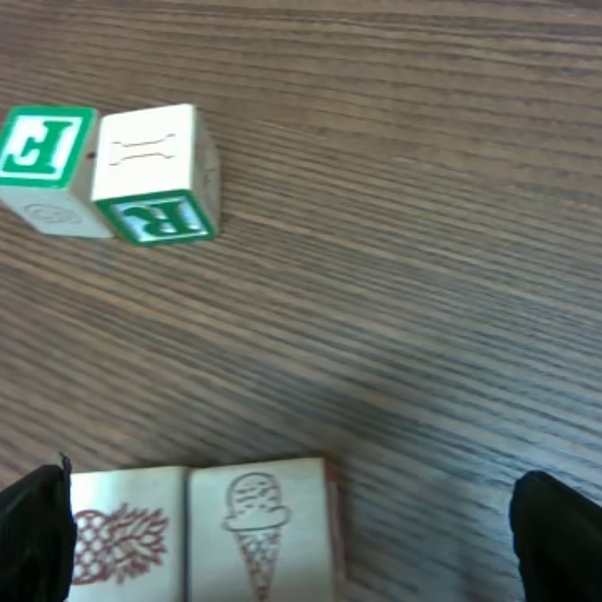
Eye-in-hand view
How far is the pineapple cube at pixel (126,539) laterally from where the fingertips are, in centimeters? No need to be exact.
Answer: 4 centimeters to the left, more or less.
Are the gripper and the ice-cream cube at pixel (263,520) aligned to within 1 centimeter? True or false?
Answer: false
